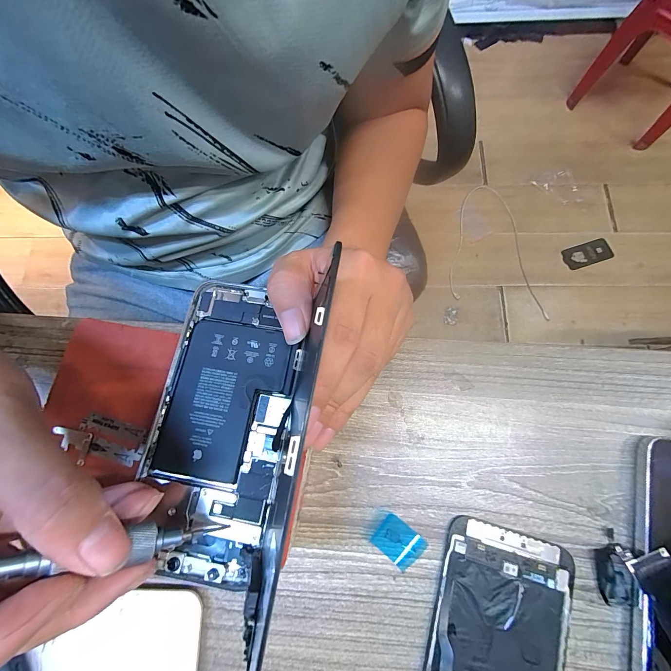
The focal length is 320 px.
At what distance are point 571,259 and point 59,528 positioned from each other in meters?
1.29

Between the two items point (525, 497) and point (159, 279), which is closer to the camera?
point (525, 497)

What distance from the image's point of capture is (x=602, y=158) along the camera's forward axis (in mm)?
1143

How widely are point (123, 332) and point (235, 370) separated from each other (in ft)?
0.26

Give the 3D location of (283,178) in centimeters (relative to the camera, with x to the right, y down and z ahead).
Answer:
(-5.4, -16.1, 32.9)

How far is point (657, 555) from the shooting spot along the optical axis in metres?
0.18

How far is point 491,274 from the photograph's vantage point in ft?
3.36

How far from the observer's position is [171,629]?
182 mm

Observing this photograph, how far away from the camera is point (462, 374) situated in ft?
0.74

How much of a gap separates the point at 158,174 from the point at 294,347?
0.21 meters

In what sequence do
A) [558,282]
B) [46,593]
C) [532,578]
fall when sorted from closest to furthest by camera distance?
[46,593] < [532,578] < [558,282]

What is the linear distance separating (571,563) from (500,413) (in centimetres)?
9.3

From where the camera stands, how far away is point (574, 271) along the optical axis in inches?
39.76

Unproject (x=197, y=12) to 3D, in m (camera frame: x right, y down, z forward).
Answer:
(-0.072, -0.169, 0.168)

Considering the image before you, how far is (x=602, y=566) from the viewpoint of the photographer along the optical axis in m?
0.19

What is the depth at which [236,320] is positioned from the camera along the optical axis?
0.652ft

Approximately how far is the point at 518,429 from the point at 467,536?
76 millimetres

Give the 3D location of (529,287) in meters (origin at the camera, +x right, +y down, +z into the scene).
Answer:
(0.608, -0.152, 1.006)

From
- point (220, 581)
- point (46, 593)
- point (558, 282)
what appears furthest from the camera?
point (558, 282)

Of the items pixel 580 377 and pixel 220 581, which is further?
pixel 580 377

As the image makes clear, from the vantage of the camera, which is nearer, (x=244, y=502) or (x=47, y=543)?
(x=47, y=543)

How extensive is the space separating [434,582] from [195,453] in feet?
0.54

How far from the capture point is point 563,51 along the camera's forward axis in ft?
4.00
